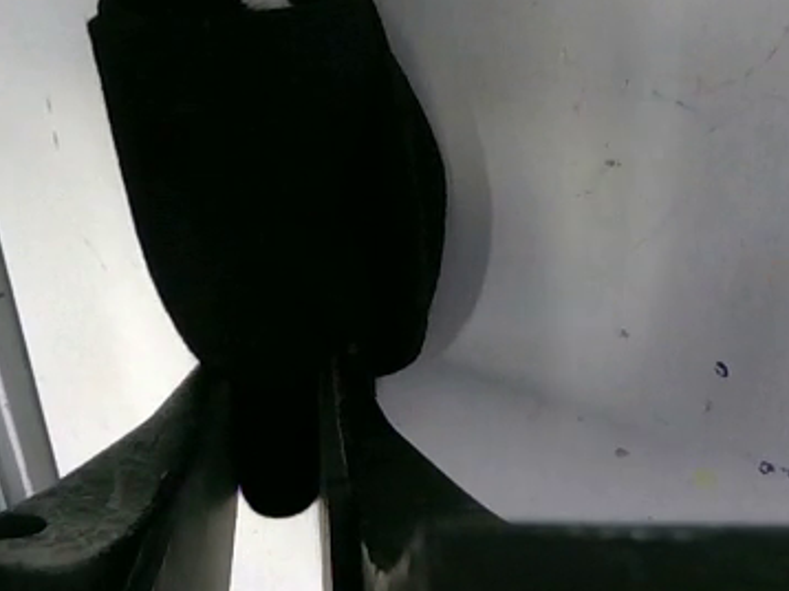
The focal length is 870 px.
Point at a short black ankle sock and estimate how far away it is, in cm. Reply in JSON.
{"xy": [263, 177], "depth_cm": 11.6}
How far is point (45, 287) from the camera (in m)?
0.214
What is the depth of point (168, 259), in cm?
12.5
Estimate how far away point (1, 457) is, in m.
0.270
